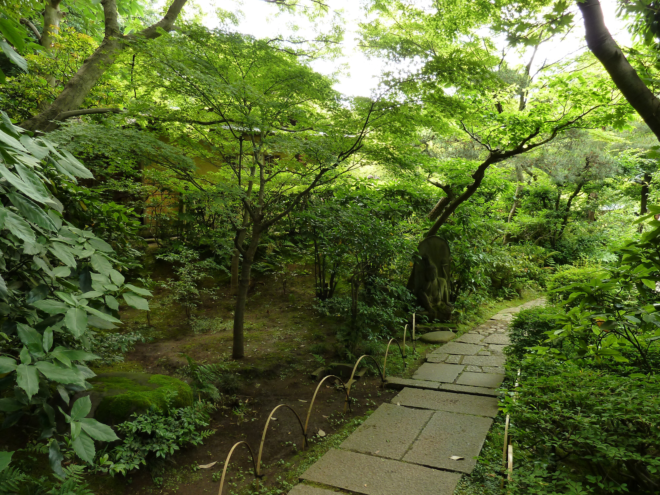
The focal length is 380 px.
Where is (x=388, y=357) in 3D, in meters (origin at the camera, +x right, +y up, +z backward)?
(1.03, -1.94, -6.61)

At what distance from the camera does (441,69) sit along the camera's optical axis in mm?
5094

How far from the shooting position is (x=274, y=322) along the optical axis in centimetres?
823

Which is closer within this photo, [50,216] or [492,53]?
[50,216]

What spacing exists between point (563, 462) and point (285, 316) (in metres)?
6.22

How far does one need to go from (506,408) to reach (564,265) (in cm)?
1259

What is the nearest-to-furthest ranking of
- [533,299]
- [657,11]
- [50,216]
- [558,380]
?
[50,216] < [657,11] < [558,380] < [533,299]

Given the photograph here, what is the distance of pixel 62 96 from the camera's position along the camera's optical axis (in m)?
6.35

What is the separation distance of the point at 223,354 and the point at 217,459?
2.54 m

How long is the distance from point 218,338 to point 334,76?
16.9ft

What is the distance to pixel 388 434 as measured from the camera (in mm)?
4145

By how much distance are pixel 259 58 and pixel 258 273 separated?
632cm

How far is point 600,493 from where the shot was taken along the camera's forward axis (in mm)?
2611

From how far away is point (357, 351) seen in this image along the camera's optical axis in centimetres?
647

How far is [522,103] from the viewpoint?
14.2 metres

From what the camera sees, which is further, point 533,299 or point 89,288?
point 533,299

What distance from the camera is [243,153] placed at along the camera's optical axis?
688 cm

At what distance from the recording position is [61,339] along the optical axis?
74.2 inches

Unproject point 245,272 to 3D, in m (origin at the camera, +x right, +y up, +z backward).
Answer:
(-1.39, -0.41, -6.16)

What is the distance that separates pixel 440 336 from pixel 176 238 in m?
7.63

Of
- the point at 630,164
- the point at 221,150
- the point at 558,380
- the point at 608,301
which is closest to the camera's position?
the point at 608,301

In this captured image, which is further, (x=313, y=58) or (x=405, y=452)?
(x=313, y=58)

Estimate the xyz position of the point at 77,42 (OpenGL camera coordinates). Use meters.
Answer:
(-5.06, 4.11, -7.54)
